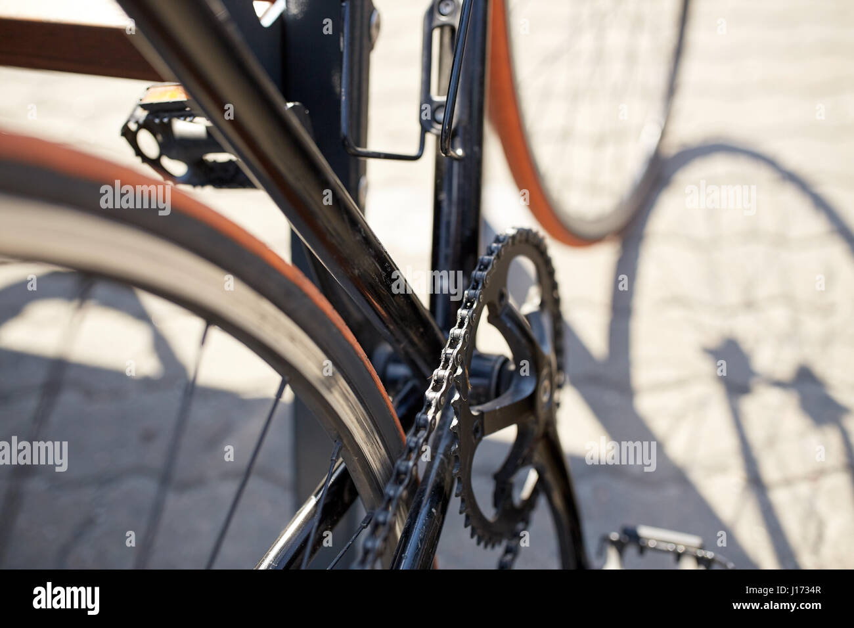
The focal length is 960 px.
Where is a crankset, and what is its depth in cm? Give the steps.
Location: (503, 408)
Edges: (500, 565), (521, 229)
Size in the image = sqrt((521 - 500)**2 + (565 - 229)**2) = 337 px
True size ~ 20.0 cm
Distance from the camera = focal length * true size / size in the image = 960 * 20.0 / 337 = 57.0 cm
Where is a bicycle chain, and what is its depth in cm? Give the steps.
Location: (444, 388)
Edges: (370, 567), (521, 229)
Size in the image = sqrt((521 - 370)**2 + (567 - 229)**2) = 370 px
True size ~ 18.0 cm
Distance from the camera = focal length * true size / size in the image = 960 * 18.0 / 370 = 46.7 cm
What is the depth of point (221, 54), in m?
0.389
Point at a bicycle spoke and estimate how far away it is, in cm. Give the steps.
Location: (169, 462)
Edges: (140, 567), (208, 323)
Size in the image = sqrt((208 - 140)**2 + (567 - 323)**2) = 253 px
True size ~ 12.0 cm
Distance from the camera = focal length * true size / size in the image = 960 * 12.0 / 253 = 45.5 cm
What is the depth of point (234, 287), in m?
0.402
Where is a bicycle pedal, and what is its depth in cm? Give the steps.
Location: (659, 542)
Edges: (600, 542), (733, 565)
Size in the image = sqrt((733 - 600)**2 + (565 - 542)**2) = 135 px
True size ~ 10.2 cm
Distance from the camera = focal length * true size / size in the image = 960 * 10.2 / 135 = 72.5 cm
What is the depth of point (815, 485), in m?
0.858
